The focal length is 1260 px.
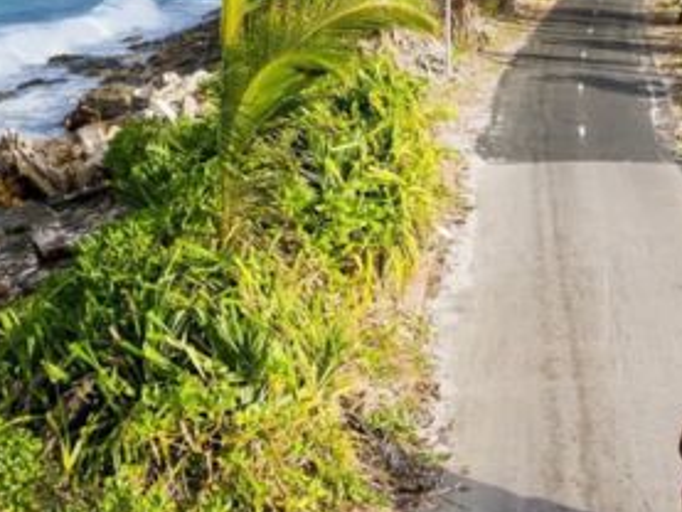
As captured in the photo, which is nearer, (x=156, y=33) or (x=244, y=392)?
(x=244, y=392)

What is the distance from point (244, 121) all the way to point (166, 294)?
161 cm

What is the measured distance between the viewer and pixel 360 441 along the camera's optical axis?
11215mm

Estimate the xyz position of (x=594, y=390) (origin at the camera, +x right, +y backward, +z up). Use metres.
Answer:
(2.56, -12.55, -1.35)

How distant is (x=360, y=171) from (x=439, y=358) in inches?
87.8

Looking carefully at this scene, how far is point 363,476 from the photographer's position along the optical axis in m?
10.7

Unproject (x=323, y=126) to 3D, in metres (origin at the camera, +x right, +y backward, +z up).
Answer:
(-0.18, -14.44, 1.48)

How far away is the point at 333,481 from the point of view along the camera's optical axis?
1023 centimetres

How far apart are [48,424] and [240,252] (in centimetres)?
237

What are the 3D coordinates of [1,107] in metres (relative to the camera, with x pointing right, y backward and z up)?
(-10.06, -38.44, 4.45)

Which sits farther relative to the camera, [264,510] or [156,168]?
[156,168]

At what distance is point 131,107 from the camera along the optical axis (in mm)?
32008

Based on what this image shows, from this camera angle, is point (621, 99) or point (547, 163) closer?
point (547, 163)

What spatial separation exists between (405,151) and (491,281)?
2219 mm

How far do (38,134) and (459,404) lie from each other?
24.4m

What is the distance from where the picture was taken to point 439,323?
1449 cm

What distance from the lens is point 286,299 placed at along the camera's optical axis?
35.6ft

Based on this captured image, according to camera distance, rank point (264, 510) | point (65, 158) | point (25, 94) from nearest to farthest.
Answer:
point (264, 510)
point (65, 158)
point (25, 94)

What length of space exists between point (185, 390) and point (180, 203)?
2542 mm

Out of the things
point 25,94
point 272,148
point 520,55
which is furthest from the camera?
point 25,94

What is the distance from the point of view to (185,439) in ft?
32.5

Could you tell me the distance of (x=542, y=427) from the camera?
11814 millimetres

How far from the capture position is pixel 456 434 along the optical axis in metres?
11.7
